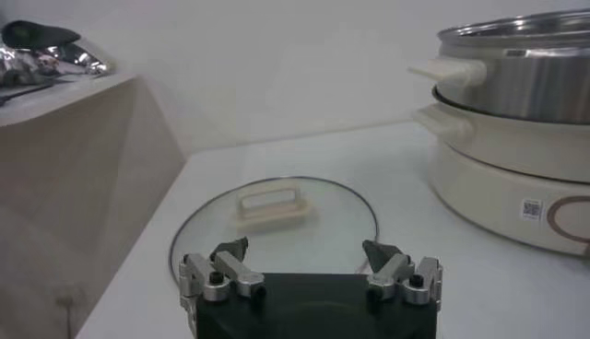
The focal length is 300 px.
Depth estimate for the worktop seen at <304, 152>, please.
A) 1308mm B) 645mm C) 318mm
B
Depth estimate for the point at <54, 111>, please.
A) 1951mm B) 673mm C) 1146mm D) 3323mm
B
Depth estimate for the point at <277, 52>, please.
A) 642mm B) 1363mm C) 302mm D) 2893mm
A
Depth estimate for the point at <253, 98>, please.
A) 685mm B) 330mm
A
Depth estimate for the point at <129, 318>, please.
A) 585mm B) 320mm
B
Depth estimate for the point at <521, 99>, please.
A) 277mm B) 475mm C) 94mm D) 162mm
A
